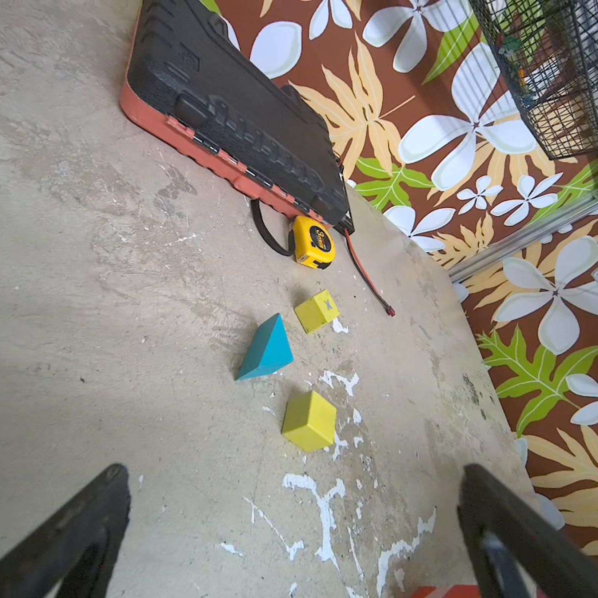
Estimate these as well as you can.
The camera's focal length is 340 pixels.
The real width of the yellow cube at column 308, row 428 is roughly 4.1 centimeters.
From the lens, the yellow cube at column 308, row 428 is about 25.3 centimeters away.
